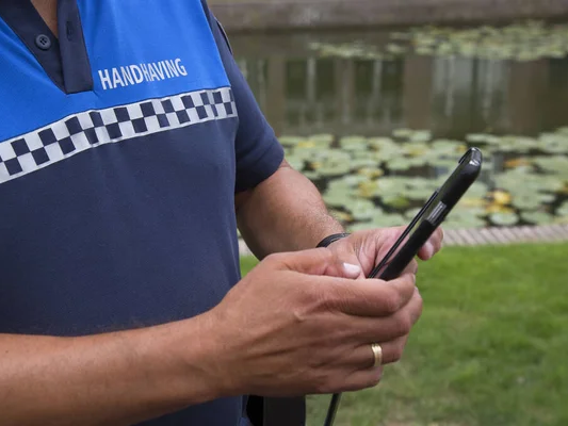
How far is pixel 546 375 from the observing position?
223 centimetres

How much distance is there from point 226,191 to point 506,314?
173 centimetres

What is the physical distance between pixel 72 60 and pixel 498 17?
9.52 m

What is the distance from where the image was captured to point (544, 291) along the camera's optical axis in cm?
271

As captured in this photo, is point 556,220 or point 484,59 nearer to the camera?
point 556,220

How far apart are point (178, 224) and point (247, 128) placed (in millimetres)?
311

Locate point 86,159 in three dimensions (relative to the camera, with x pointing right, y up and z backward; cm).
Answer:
(-26, 7, -96)

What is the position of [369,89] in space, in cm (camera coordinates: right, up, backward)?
(81, 117, -679)

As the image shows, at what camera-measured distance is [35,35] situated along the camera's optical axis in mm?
976

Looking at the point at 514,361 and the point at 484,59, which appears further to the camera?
the point at 484,59

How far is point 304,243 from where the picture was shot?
1272 millimetres

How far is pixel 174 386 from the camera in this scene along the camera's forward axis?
83cm

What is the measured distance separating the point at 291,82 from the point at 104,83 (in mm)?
6334

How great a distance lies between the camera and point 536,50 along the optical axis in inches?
299

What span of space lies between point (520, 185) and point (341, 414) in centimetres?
235

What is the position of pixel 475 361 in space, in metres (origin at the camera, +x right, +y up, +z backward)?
(0.62, -0.48, -2.32)

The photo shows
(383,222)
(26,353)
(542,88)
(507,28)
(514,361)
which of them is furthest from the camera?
(507,28)

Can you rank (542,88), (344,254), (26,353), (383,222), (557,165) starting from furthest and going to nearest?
(542,88) → (557,165) → (383,222) → (344,254) → (26,353)

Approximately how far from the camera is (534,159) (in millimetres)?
4504

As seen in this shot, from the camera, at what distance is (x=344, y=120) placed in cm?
582

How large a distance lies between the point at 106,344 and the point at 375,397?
1.49 m

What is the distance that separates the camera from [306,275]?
827 mm

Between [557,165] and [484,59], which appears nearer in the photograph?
[557,165]
